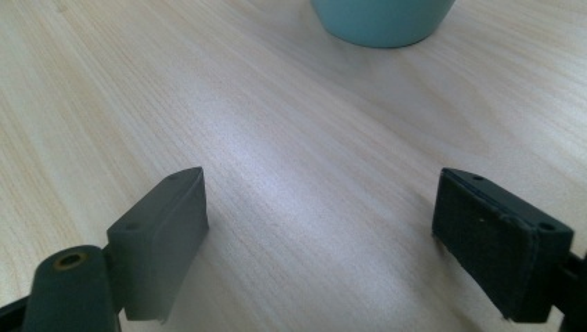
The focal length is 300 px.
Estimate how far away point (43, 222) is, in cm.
10.5
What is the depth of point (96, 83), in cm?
13.6
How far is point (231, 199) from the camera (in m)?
0.108
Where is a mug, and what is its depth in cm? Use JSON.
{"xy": [374, 24], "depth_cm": 13.8}
